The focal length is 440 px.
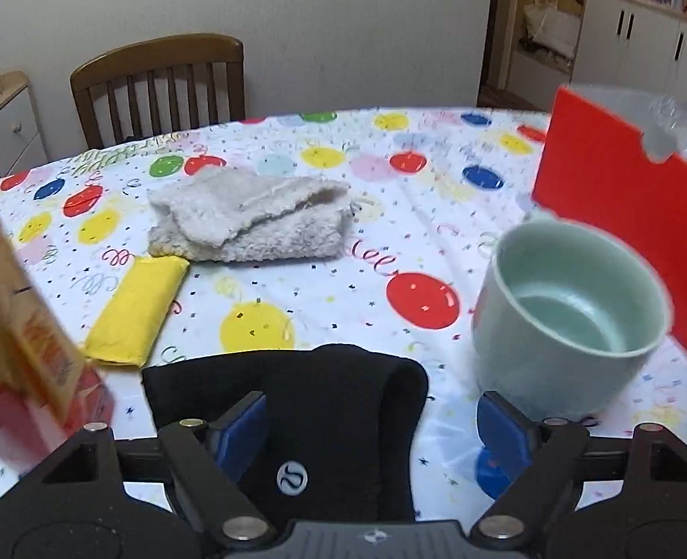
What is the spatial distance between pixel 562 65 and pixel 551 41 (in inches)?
8.81

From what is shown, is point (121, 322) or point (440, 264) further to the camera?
point (440, 264)

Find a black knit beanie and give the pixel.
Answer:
[320, 420]

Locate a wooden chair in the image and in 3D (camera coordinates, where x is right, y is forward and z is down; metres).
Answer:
(163, 87), at (-0.459, 0.963, -0.483)

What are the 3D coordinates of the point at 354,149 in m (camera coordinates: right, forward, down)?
(0.010, 0.415, -0.126)

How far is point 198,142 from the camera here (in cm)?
44.1

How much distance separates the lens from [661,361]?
0.220 meters

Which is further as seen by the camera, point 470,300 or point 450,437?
point 470,300

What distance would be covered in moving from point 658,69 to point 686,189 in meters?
2.092

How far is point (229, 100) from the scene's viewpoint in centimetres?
95.8

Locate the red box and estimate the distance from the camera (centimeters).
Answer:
(653, 221), 23.5 centimeters

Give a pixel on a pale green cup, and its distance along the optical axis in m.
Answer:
(565, 315), 0.213 m

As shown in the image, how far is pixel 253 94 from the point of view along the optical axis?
1.067 meters

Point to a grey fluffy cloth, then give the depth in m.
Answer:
(250, 221), 0.280 m

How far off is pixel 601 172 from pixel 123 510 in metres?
0.330

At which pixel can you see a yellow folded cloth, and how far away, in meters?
[136, 312], 0.234 meters

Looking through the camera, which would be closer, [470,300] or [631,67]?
[470,300]

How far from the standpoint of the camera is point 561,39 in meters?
2.205

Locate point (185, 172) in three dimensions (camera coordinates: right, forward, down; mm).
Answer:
(-149, 386, -101)

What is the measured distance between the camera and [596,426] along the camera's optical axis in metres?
0.190

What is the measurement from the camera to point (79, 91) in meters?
0.856

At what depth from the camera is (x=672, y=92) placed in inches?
58.86

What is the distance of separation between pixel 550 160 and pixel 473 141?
0.440 ft
